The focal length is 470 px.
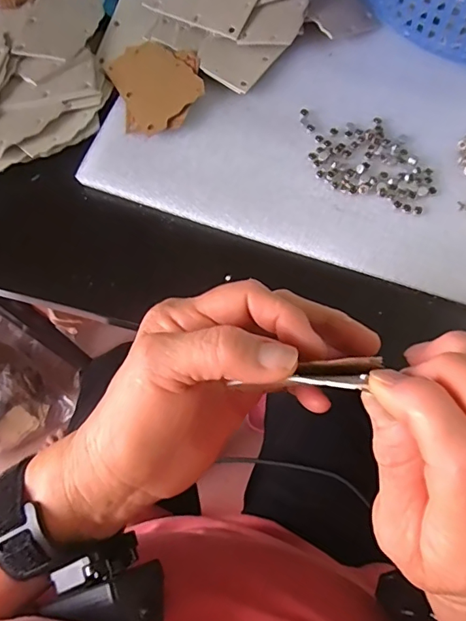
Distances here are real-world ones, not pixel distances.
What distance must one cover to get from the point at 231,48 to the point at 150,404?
28.5 cm

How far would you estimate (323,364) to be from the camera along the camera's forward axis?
0.20 meters

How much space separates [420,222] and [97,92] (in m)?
0.25

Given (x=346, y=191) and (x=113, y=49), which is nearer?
(x=346, y=191)

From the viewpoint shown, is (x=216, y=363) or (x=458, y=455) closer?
(x=458, y=455)

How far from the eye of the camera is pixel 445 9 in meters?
0.31

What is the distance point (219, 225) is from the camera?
0.32 metres

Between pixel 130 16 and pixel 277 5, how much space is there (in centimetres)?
11.8

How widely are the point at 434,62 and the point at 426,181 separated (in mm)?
111

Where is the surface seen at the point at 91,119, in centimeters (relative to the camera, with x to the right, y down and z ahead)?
(-10.4, -14.1, 35.1)

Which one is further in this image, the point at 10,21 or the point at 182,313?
the point at 10,21

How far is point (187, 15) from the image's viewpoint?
14.40 inches

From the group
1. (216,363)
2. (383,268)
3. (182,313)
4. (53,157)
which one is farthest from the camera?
(53,157)

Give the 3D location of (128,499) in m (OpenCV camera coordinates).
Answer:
(-0.051, 0.092, 0.228)

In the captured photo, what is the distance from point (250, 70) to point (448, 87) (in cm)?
14.9

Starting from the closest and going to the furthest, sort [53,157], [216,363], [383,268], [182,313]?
[216,363]
[182,313]
[383,268]
[53,157]

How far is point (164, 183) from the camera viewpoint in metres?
0.33

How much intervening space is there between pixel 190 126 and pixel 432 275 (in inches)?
7.84

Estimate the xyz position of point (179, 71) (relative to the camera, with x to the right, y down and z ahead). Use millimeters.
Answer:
(-40, -178, 352)

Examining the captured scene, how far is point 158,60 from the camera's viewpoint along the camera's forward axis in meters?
0.36

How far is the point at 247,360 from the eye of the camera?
0.20 m

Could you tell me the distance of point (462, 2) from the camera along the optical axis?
0.30 metres

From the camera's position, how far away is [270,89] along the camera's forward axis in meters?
0.35
